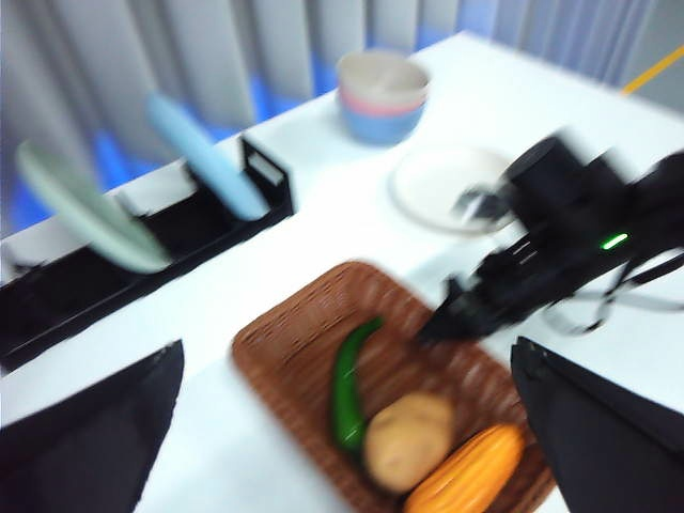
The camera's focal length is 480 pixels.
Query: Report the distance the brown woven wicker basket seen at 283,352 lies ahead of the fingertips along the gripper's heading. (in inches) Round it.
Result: 14 inches
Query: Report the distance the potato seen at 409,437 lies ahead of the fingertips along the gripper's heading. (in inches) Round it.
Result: 9 inches
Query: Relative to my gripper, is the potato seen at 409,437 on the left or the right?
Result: Right
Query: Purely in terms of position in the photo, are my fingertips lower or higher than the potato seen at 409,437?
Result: Higher
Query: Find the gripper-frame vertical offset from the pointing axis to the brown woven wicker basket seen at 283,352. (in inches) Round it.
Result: Down 8 inches
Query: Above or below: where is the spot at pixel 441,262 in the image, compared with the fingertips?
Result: Above
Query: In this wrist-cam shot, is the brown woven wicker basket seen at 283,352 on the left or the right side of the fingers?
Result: Left
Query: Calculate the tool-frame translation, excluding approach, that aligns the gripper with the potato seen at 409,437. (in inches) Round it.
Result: Right 2 inches; down 9 inches
